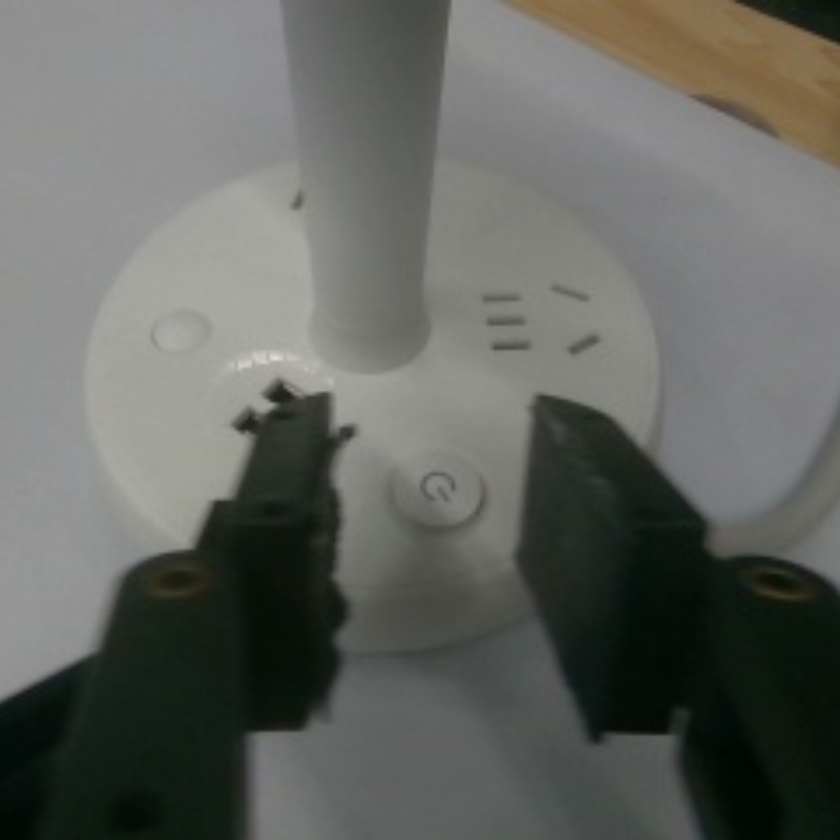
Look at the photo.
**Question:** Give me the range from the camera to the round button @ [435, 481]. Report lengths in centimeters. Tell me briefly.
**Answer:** I'd estimate 13.4 centimeters.

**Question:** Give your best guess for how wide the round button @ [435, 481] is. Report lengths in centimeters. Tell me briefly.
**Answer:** Something like 1.6 centimeters.

